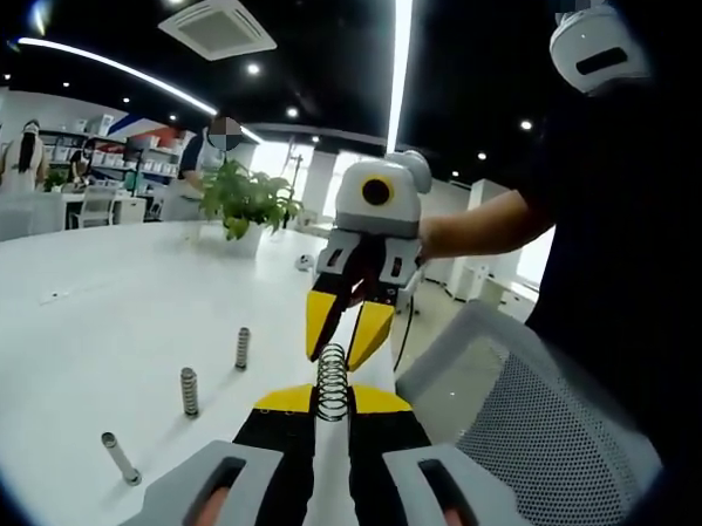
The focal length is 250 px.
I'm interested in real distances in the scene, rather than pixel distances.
From the spot at x=377, y=353 to the spot at x=302, y=313 it is 17.7 cm.
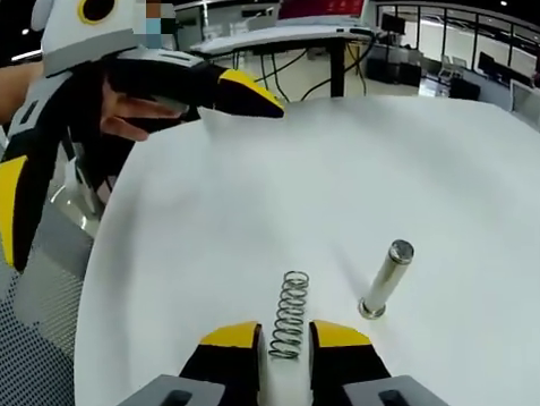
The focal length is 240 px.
From the spot at x=414, y=159 to the spot at x=429, y=238 it is 13.3 cm.
